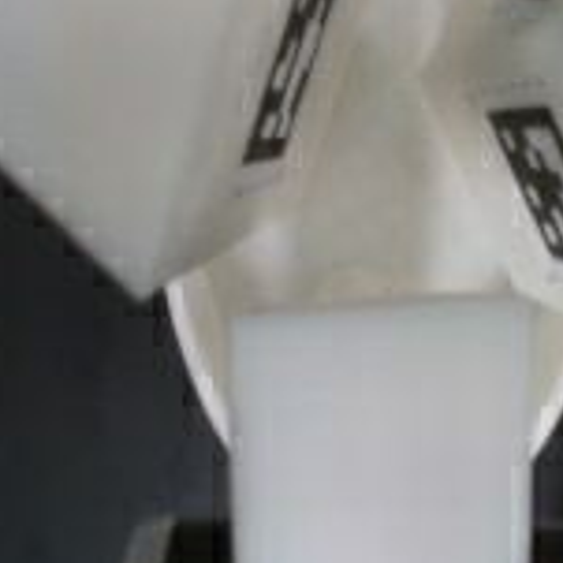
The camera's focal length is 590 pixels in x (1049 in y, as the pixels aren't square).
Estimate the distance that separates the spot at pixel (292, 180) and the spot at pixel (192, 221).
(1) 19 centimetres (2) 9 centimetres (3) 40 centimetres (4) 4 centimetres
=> (4) 4 centimetres
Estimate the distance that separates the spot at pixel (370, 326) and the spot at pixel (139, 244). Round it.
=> 3 centimetres
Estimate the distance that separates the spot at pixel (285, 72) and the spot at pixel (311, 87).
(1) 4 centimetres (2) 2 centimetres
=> (2) 2 centimetres
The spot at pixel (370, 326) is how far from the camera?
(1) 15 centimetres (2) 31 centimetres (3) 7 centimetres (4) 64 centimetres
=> (3) 7 centimetres
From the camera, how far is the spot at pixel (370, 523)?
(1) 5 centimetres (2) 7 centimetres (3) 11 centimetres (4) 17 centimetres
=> (2) 7 centimetres
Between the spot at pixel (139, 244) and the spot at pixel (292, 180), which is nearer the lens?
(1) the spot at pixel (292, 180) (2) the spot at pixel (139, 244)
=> (2) the spot at pixel (139, 244)
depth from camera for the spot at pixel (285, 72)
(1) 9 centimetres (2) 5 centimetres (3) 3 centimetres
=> (1) 9 centimetres
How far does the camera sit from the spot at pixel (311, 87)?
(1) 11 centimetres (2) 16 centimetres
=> (1) 11 centimetres
